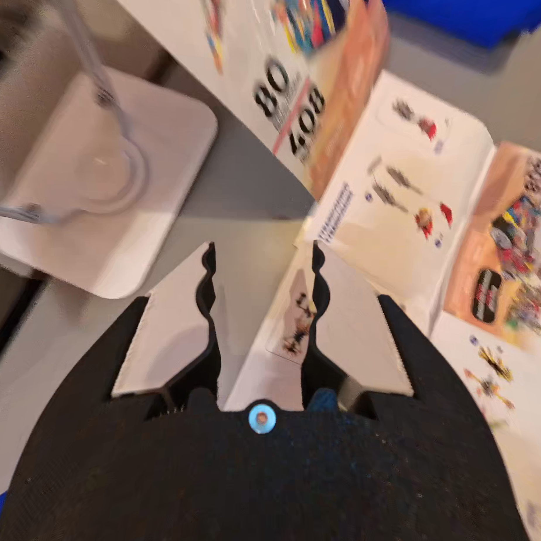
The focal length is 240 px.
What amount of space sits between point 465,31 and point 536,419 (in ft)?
1.271

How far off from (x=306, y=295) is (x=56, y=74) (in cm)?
37.4

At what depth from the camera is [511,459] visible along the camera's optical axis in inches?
7.55

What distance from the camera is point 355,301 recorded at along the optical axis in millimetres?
89

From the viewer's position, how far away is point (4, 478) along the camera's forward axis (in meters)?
0.214

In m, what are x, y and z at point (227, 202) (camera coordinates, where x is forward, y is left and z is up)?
(0.242, 0.045, 0.071)

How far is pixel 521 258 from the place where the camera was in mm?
231

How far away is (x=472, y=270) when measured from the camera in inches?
9.01

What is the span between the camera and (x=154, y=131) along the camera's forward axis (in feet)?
0.814

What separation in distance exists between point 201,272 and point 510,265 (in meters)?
0.289

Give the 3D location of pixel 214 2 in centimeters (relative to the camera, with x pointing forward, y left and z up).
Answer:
(11.5, 2.8, 13.4)

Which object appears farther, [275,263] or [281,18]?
[275,263]

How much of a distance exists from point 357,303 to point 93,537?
8.4cm

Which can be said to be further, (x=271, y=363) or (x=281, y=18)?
(x=271, y=363)

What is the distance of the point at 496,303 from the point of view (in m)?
0.225

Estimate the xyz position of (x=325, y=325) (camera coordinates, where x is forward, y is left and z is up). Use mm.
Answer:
(79, -18, -18)

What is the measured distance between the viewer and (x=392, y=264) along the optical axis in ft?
0.749

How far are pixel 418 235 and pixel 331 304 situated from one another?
18.9 centimetres

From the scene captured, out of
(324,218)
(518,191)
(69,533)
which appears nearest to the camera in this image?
(69,533)

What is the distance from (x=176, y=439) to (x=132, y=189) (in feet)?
0.829

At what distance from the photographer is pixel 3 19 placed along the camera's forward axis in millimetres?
270

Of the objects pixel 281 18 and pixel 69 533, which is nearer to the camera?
pixel 69 533

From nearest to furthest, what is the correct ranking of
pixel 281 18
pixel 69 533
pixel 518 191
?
pixel 69 533, pixel 281 18, pixel 518 191
